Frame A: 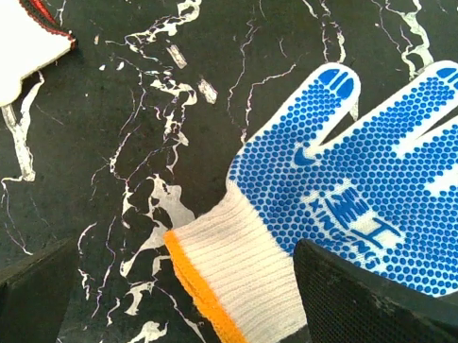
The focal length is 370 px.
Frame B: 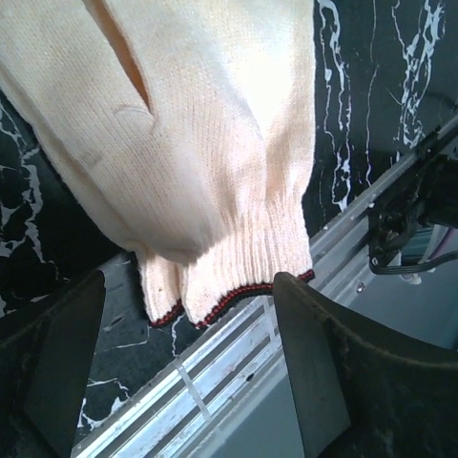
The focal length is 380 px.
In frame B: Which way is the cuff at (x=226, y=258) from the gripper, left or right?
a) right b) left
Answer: a)
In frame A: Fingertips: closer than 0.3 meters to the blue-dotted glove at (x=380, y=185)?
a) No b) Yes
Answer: b)
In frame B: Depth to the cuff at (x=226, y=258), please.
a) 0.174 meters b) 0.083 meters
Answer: a)
